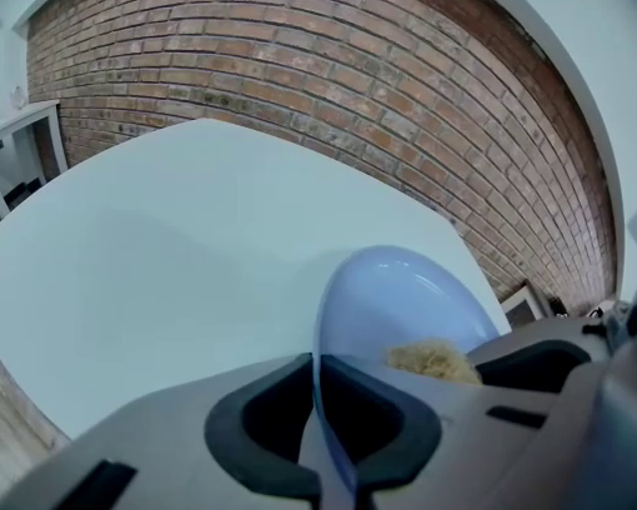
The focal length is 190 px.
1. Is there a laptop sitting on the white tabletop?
No, there is no laptop on the tabletop.
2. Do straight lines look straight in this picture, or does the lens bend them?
The lens bends them strongly.
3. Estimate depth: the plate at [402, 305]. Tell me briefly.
Roughly 182 millimetres.
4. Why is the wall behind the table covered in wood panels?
It isn't; it's brick.
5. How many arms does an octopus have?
An octopus has eight arms.
